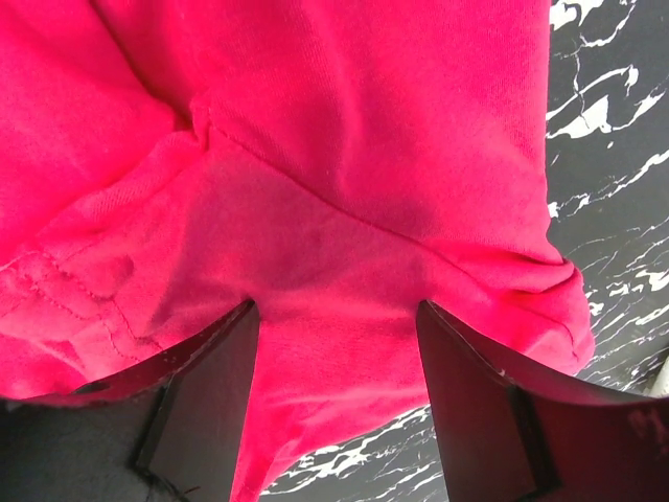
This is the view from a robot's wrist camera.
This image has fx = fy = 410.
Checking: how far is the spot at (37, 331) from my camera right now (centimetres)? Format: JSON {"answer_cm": 11.2}
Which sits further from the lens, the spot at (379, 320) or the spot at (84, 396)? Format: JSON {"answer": "spot at (379, 320)"}
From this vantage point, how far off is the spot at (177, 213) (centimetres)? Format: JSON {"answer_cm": 11.1}
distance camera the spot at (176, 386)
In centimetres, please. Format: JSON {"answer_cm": 7.6}
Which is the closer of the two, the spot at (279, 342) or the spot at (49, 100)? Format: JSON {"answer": "spot at (49, 100)"}
